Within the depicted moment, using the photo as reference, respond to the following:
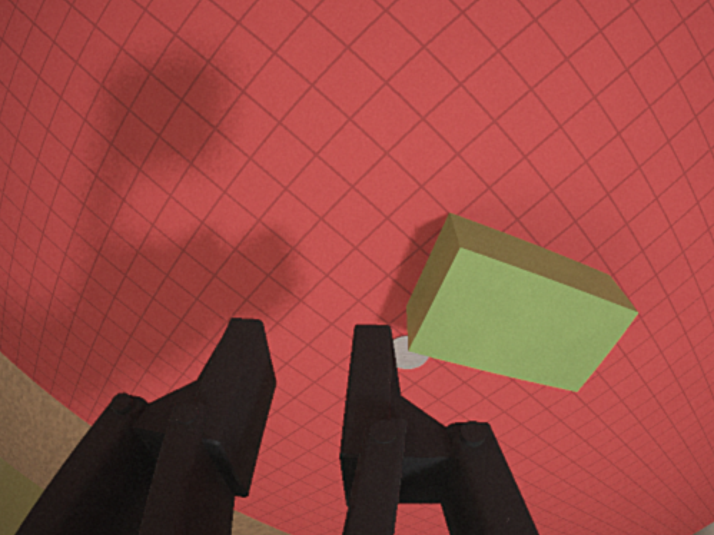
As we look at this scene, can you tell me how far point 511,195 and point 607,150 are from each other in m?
0.05

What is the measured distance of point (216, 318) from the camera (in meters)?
0.22

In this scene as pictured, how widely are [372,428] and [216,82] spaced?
157mm

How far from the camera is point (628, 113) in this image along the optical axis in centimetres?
14.7

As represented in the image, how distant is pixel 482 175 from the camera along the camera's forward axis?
0.17 m

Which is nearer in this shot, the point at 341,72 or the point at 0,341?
the point at 341,72

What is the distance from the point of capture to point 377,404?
70 mm

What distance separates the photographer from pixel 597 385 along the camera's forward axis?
23.1cm

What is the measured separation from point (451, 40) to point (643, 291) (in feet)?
0.56

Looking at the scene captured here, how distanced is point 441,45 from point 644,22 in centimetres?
9.5

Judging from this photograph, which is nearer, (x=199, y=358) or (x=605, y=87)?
(x=605, y=87)

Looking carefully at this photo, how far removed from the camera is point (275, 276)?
0.21 meters

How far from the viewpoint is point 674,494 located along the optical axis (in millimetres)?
322

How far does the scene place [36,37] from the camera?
146mm

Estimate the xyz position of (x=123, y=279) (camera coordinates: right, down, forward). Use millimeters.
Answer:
(-139, 7, 216)

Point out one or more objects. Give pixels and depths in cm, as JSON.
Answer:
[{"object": "coin", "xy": [404, 356], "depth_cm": 22.4}, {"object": "block", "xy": [514, 308], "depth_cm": 16.3}]

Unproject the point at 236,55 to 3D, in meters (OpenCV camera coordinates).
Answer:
(-0.052, -0.089, 0.152)
